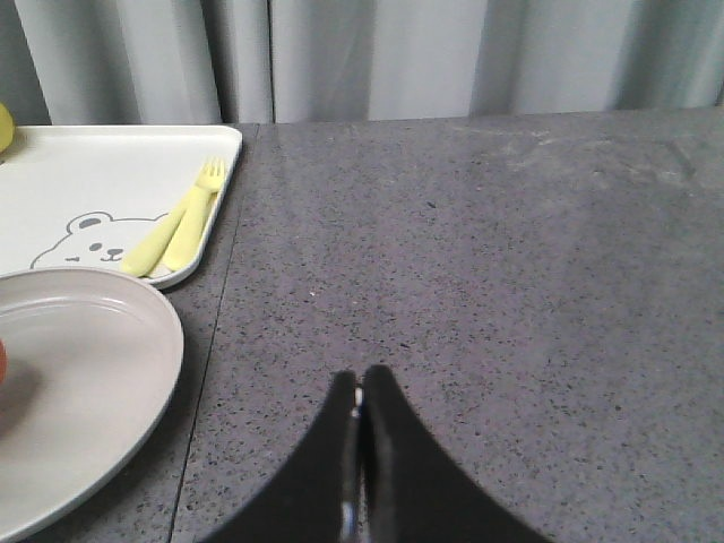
**Question:** What is the distance between the camera and the surface at (x=233, y=246), in cm? Use a full sentence.
**Answer:** The distance between the lens and the surface at (x=233, y=246) is 44.8 cm.

**Question:** depth from camera for the surface at (x=674, y=281)
(Unit: cm) Use a full sentence.
**Answer:** The distance between the lens and the surface at (x=674, y=281) is 41.0 cm.

**Question:** Report the depth value at the surface at (x=144, y=120). (Unit: cm) Use a full sentence.
**Answer:** The depth of the surface at (x=144, y=120) is 65.2 cm.

**Question:** Distance from camera to the surface at (x=89, y=182): does it exceed 26 cm?
**Answer:** yes

**Question:** Which sits closer to the camera, the surface at (x=610, y=224) or the surface at (x=417, y=479), in this frame? Use a full sentence.
**Answer:** In this photo, of the surface at (x=610, y=224) and the surface at (x=417, y=479), the one closer to the camera is the surface at (x=417, y=479).

**Question:** What's the depth of the surface at (x=532, y=511) in this frame, in cm? Use a full sentence.
**Answer:** Looking through the camera, the surface at (x=532, y=511) is about 26.9 cm away.

**Question:** I'm wondering how far the surface at (x=417, y=479) is from the surface at (x=532, y=511). (Unit: cm) Use a full sentence.
**Answer:** The distance from the surface at (x=532, y=511) to the surface at (x=417, y=479) is 22.9 cm.

